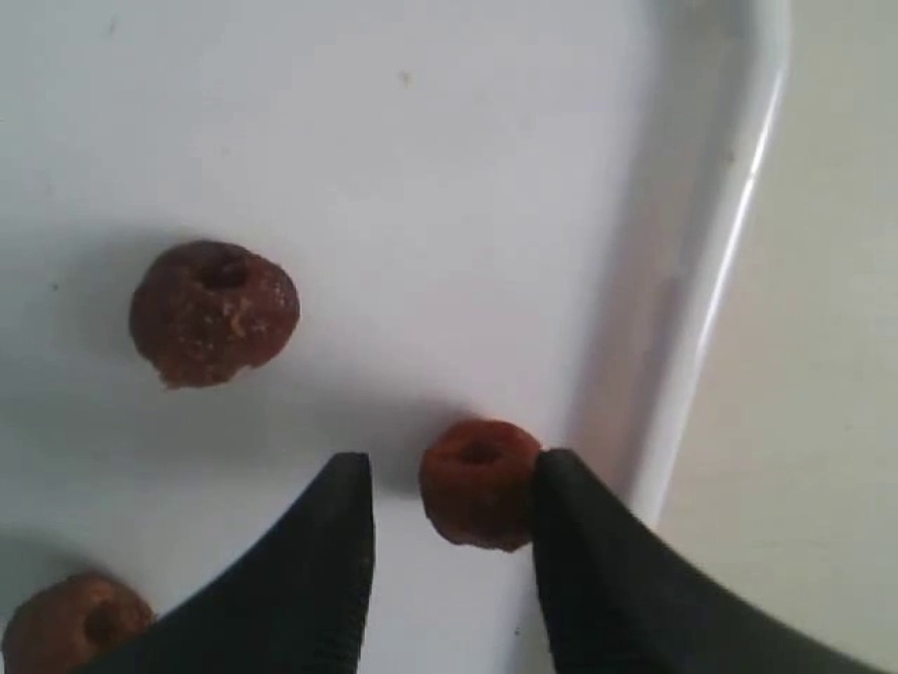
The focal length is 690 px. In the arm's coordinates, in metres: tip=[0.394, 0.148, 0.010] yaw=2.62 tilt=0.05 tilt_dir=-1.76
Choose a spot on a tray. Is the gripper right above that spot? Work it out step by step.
Tray: pixel (497, 190)
Going straight down, the gripper lands at: (455, 480)
Offset right in the picture ≈ 0.007 m
Offset up in the picture ≈ 0.050 m
Picture right, in the arm's axes = (cos(yaw), sin(yaw)) = (cos(2.62), sin(2.62)) = (-0.867, 0.498)
Picture up, in the arm's axes = (-sin(yaw), cos(yaw)) = (-0.498, -0.867)
Move = offset right · picture right + offset up · picture up = 0.007 · (-0.867, 0.498) + 0.050 · (-0.498, -0.867) = (-0.031, -0.040) m
Target = tip + move = (0.394, 0.148) + (-0.031, -0.040) = (0.363, 0.108) m
Length of the move = √((-0.031)² + (-0.040)²) = 0.051 m
Lined up (within 0.02 m)? 0.051 ≥ 0.02, so no
